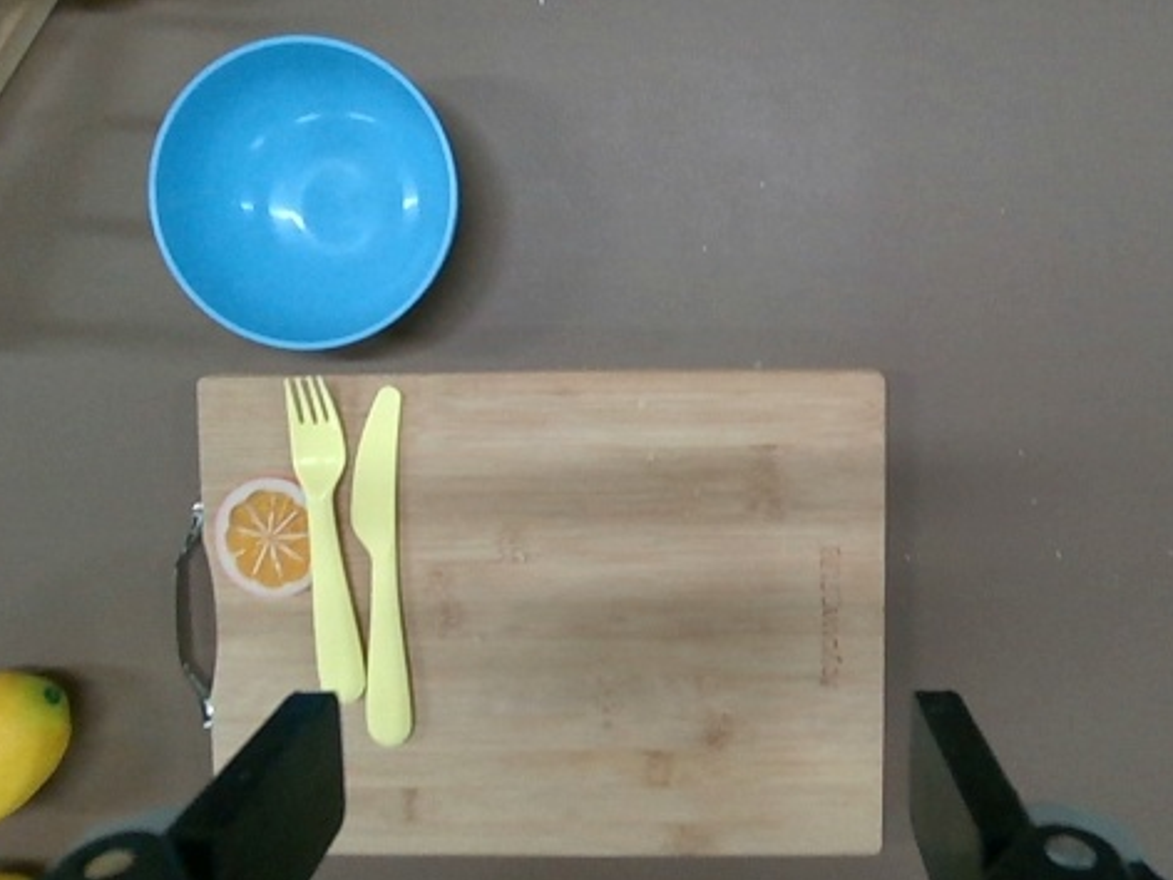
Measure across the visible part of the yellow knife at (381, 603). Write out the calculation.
Real size ≈ 16.7 cm
Edges: (374, 401), (387, 744)
Apparent size = √((387 - 374)² + (744 - 401)²) = 343 px
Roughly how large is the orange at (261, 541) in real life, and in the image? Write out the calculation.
Real size ≈ 5.6 cm
Edges: (257, 481), (266, 595)
Apparent size = √((266 - 257)² + (595 - 481)²) = 114 px
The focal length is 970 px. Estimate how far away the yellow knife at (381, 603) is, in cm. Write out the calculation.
Distance = focal length · real size / apparent size = 970 · 16.7 / 343 = 47.2 cm
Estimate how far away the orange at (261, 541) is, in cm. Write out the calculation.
Distance = focal length · real size / apparent size = 970 · 5.6 / 114 = 47.6 cm
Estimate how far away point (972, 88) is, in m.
0.46
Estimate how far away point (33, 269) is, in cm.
47.3
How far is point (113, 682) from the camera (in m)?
0.48
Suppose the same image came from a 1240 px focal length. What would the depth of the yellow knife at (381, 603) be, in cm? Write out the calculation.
Distance = focal length · real size / apparent size = 1240 · 16.7 / 343 = 60.4 cm
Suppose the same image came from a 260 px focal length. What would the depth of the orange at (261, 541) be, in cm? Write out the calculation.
Distance = focal length · real size / apparent size = 260 · 5.6 / 114 = 12.8 cm
